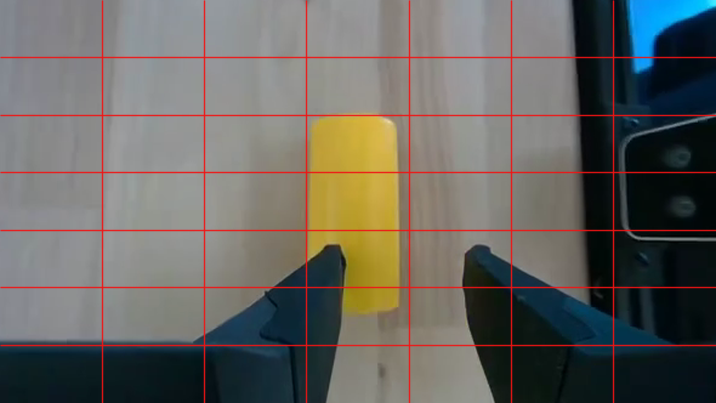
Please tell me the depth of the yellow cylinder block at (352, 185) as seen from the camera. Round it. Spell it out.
Twelve centimetres.

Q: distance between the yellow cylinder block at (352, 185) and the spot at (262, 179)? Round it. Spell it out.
Four centimetres.

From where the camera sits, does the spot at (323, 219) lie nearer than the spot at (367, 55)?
Yep.

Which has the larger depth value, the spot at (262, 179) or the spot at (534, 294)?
The spot at (262, 179).

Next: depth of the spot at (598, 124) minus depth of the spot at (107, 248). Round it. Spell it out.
Five centimetres.

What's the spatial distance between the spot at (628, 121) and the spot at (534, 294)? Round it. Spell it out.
Fifteen centimetres.

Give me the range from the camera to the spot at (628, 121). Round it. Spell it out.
Eighteen centimetres.

